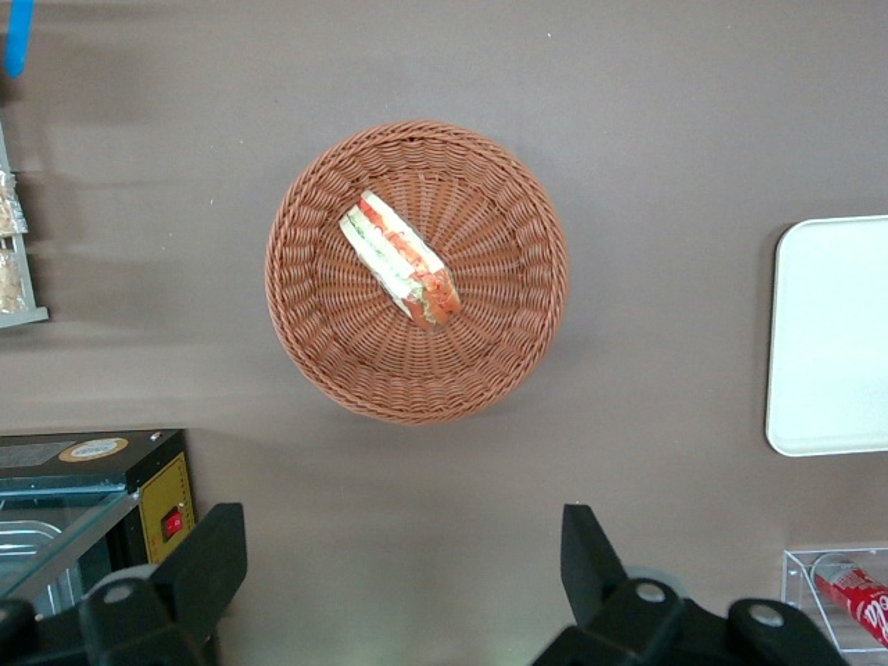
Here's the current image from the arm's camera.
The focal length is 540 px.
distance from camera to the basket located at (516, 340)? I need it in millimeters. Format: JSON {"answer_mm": 558}
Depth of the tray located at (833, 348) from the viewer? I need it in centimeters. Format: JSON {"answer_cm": 59.3}
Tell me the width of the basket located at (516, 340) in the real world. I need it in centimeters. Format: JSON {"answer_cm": 29.1}
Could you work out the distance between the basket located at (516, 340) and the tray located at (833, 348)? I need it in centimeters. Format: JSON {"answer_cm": 35.8}
